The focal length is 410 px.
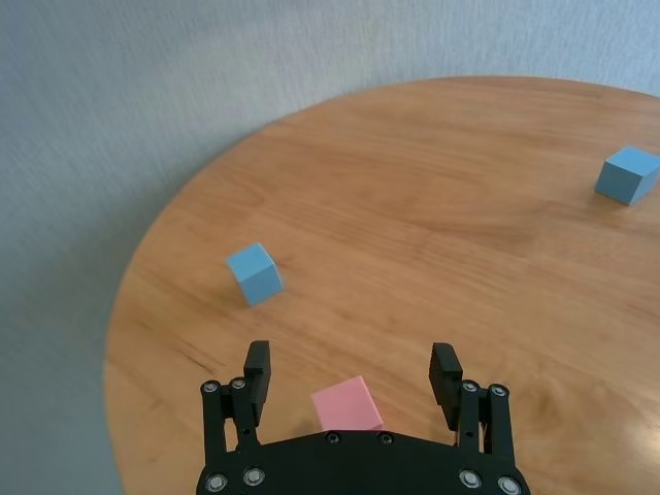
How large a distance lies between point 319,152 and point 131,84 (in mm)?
213

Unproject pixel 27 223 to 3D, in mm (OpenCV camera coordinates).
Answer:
(-343, -33, 462)

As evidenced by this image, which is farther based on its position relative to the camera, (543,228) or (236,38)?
(236,38)

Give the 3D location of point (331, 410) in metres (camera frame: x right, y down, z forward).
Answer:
(0.003, 0.085, 0.215)

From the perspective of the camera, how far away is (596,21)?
27.18 inches

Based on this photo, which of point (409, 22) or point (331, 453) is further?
point (409, 22)

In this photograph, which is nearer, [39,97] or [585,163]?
[585,163]

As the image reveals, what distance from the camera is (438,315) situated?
0.924 feet

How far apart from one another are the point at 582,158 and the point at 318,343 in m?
0.30

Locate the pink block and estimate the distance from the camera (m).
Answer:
(348, 403), 0.216 m

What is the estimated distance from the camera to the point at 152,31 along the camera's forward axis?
410mm

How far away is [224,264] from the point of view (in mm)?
352

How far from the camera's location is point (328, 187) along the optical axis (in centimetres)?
40.7

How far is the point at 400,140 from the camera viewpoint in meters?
0.45

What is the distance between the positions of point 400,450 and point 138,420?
21.6 cm

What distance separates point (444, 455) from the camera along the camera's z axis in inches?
4.08

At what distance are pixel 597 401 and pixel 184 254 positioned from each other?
327mm

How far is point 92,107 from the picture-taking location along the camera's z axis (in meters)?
0.42
